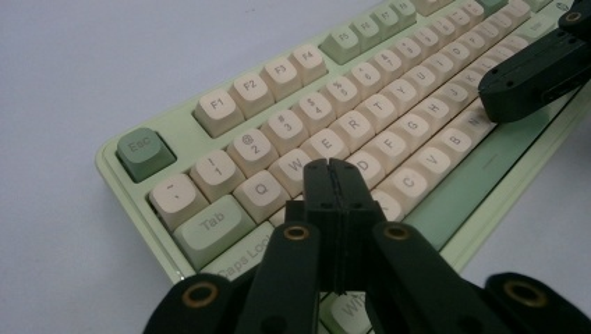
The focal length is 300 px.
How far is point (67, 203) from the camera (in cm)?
15.0
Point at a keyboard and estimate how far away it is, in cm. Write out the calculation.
Location: (361, 99)
Edge pixels: (100, 149), (571, 128)
Size in the image = sqrt((571 - 100)^2 + (149 - 128)^2) = 471 px
Physical size ≈ 24.5 cm
Depth = focal length * physical size / size in the image = 300 * 24.5 / 471 = 15.6 cm
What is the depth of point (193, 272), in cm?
11.1
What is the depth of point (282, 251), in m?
0.063
